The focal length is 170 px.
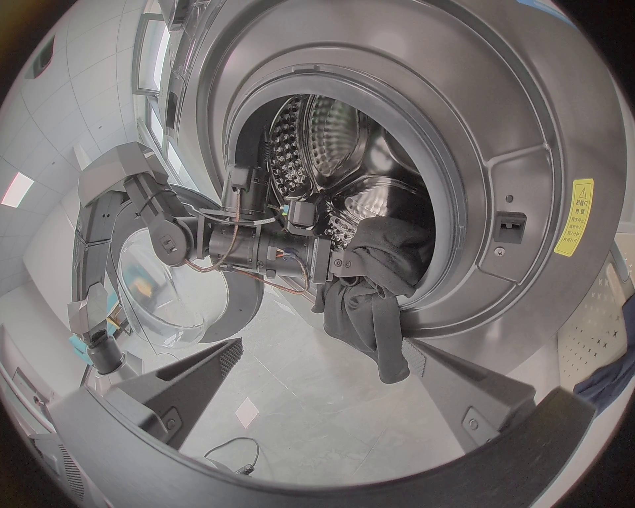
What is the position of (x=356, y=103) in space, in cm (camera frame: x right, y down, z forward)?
(2.4, -9.4, 8.5)

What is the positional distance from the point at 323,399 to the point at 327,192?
24.05 inches

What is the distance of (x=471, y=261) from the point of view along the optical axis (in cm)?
10.6

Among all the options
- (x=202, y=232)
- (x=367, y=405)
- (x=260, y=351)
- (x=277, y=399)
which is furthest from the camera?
(x=260, y=351)

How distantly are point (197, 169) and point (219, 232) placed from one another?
0.747 ft

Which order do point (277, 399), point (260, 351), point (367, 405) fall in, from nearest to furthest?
point (367, 405) → point (277, 399) → point (260, 351)

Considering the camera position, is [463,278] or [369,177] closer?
[463,278]

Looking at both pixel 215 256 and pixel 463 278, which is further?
pixel 215 256

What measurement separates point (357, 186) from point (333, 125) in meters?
0.177

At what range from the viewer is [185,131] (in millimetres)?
211

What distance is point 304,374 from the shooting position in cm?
45.7

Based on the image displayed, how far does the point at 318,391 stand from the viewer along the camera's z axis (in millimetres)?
399

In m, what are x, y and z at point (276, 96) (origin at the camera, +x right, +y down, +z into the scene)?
(-0.033, -0.128, 0.108)

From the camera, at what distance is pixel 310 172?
0.520m

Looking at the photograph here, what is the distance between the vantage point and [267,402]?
40.5cm

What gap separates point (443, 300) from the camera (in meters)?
0.154

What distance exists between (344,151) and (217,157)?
31.0 cm

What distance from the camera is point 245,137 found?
18.0cm

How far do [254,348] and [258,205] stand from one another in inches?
24.46

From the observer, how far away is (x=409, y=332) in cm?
23.0

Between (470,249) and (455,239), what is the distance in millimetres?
14

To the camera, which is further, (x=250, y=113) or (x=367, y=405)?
(x=367, y=405)

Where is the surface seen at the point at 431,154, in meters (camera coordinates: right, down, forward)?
(0.068, -0.059, 0.082)
